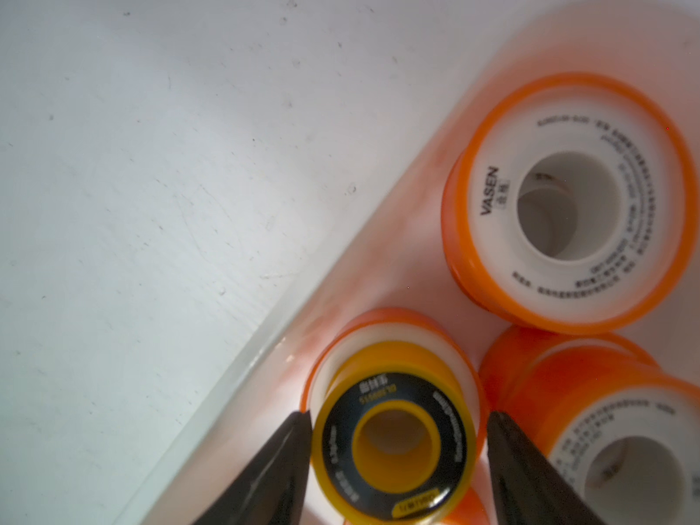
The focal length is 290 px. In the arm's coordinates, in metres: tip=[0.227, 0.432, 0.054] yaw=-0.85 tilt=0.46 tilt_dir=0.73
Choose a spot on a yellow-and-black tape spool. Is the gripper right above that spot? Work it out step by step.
Yellow-and-black tape spool: at (394, 387)
Spot straight below the gripper: (395, 378)
Offset right in the image ≈ 0.000 m
Offset up in the image ≈ 0.018 m (as if seen from straight overhead; perspective puts the point's pixel below the landing spot)
Image right, in the arm's axes = (cos(yaw), sin(yaw)) = (cos(-0.85), sin(-0.85)) = (0.660, -0.751)
Image up, in the arm's axes = (-sin(yaw), cos(yaw)) = (0.751, 0.660)
Move = offset right × image right + offset up × image up = 0.000 × (0.660, -0.751) + 0.018 × (0.751, 0.660) = (0.014, 0.012) m
Goal = tip + move = (0.227, 0.432) + (0.014, 0.012) = (0.241, 0.444) m
Distance to move = √(0.014² + 0.012²) = 0.018 m
Lined up (within 0.02 m)? 0.018 < 0.02, so yes
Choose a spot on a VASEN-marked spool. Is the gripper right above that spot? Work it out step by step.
VASEN-marked spool: at (494, 190)
Spot straight below the gripper: (395, 378)
Offset right in the image ≈ 0.028 m
Offset up in the image ≈ 0.070 m
Image right, in the arm's axes = (cos(yaw), sin(yaw)) = (cos(-0.85), sin(-0.85)) = (0.660, -0.751)
Image up, in the arm's axes = (-sin(yaw), cos(yaw)) = (0.751, 0.660)
Move = offset right × image right + offset up × image up = 0.028 × (0.660, -0.751) + 0.070 × (0.751, 0.660) = (0.071, 0.025) m
Goal = tip + move = (0.227, 0.432) + (0.071, 0.025) = (0.298, 0.457) m
Distance to move = √(0.071² + 0.025²) = 0.075 m
Lined up (within 0.02 m)? 0.075 ≥ 0.02, so no
